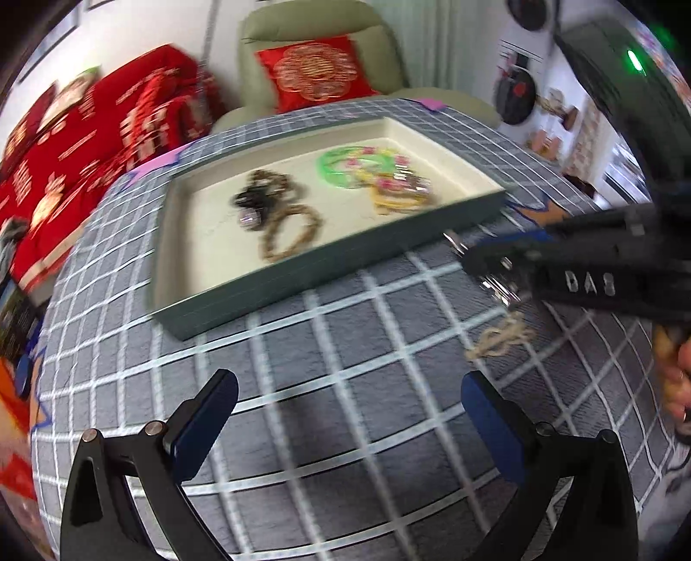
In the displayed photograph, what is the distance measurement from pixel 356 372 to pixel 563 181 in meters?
0.407

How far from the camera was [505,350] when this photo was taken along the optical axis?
0.465ft

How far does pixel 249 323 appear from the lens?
6.30 inches

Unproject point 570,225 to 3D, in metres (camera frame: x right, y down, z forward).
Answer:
(0.138, -0.043, 0.118)

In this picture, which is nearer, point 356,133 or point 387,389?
point 387,389

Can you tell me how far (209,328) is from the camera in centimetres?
15.5

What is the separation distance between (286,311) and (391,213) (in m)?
0.119

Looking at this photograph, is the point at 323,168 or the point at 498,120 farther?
the point at 498,120

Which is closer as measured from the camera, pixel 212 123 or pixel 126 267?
pixel 126 267

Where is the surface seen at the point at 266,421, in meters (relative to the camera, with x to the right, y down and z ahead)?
(-0.044, 0.067, 0.125)

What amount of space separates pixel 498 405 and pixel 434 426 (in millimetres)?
53

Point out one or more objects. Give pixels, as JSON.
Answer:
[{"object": "beige tie", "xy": [501, 339]}]

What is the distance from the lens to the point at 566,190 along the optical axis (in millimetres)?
263

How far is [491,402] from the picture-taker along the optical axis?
0.079 meters

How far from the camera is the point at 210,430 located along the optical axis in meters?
0.078

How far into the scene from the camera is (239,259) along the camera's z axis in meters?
0.190

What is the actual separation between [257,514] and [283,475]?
0.028 meters

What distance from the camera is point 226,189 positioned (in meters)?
0.257
